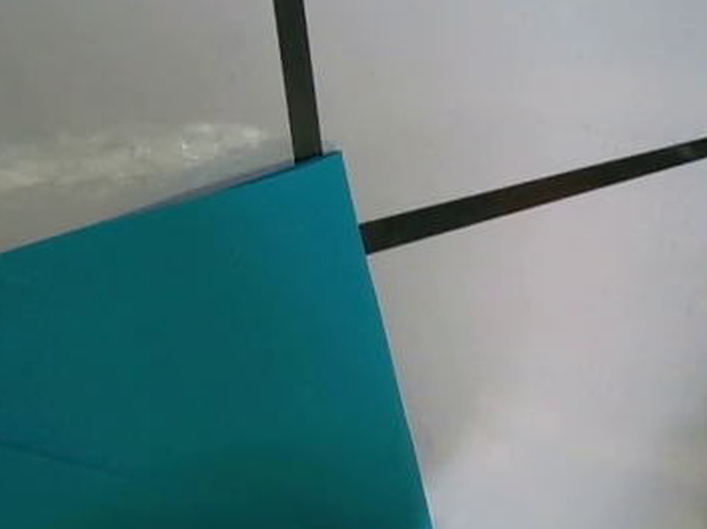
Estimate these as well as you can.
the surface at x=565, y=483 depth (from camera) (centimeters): 12.8
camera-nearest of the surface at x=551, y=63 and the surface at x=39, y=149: surface at x=39, y=149
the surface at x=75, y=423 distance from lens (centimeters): 7.6
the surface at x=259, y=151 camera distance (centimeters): 8.7
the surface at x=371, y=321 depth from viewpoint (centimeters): 9.7
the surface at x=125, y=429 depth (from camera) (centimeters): 7.9
